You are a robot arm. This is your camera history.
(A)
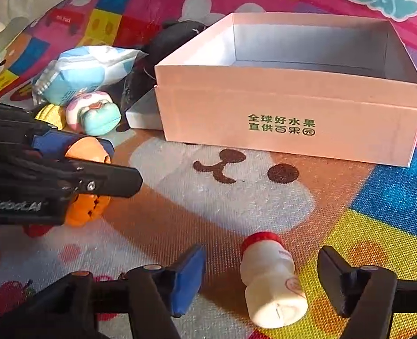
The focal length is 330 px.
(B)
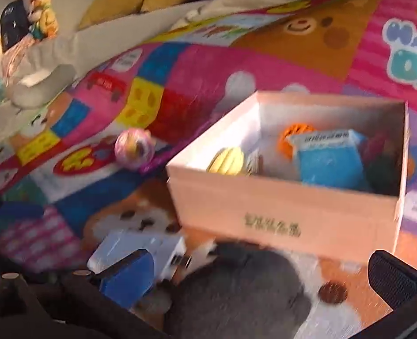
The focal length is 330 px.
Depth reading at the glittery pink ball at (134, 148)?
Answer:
around 0.430 metres
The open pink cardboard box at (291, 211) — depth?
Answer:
around 0.238 metres
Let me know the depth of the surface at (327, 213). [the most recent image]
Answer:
around 0.221 metres
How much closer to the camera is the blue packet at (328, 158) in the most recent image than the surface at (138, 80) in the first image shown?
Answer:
0.055 metres
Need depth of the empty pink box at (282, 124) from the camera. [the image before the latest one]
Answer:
around 0.229 metres
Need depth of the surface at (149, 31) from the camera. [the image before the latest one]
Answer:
around 0.488 metres
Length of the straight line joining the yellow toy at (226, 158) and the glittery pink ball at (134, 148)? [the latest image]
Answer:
around 0.148 metres
